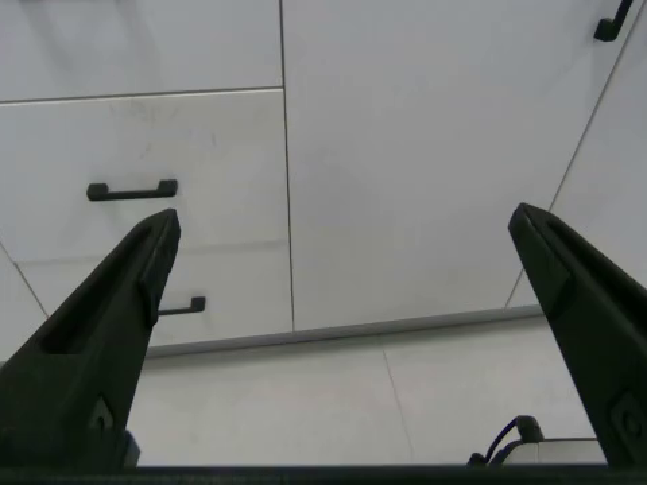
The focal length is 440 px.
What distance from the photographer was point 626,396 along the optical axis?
0.272ft

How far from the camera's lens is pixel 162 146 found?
501 millimetres

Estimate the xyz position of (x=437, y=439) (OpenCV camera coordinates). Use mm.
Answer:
(191, 333, 734)

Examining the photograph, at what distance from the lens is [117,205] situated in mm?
541

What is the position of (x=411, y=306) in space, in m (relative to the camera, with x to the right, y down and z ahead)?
(0.152, 0.111, 0.761)

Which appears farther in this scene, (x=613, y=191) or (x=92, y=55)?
(x=613, y=191)

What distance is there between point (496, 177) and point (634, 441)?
0.57 meters

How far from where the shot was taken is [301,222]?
0.60 m

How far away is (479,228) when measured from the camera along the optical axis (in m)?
0.67

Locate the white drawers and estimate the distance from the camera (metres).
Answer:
(103, 142), 0.487 metres

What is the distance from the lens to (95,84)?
448 mm

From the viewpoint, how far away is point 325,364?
0.82m

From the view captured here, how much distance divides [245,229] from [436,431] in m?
0.47

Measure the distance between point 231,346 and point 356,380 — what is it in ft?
0.80

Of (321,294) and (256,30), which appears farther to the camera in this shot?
(321,294)

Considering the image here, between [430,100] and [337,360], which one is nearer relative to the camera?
[430,100]

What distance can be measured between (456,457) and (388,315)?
0.25 meters

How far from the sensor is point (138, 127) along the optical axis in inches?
18.98
